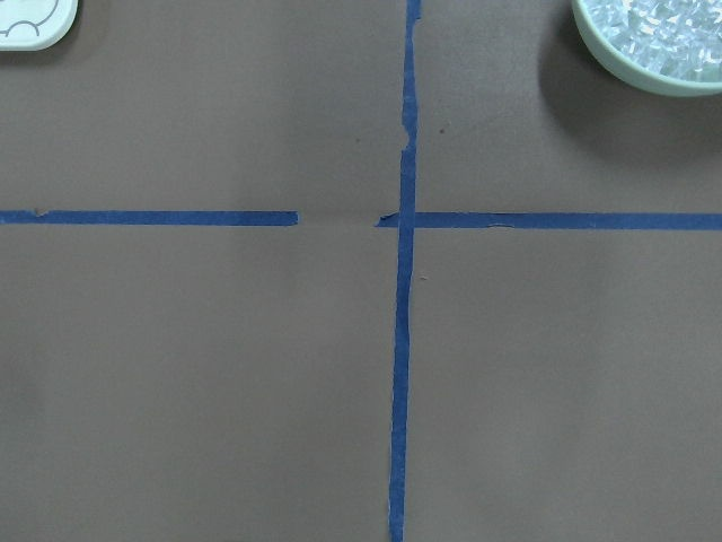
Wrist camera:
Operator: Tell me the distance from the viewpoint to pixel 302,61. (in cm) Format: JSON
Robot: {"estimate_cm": 35.1}
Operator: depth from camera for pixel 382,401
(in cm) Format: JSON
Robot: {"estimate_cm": 33.0}
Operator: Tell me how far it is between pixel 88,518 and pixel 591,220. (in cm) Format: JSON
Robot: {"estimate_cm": 38.5}
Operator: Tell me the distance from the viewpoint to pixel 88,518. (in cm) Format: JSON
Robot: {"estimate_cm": 35.6}
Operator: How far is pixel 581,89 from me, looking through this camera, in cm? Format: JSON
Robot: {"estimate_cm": 32.2}
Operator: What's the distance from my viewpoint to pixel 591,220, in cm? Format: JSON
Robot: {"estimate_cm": 31.7}
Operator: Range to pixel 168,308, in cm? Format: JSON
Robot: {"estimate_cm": 35.6}
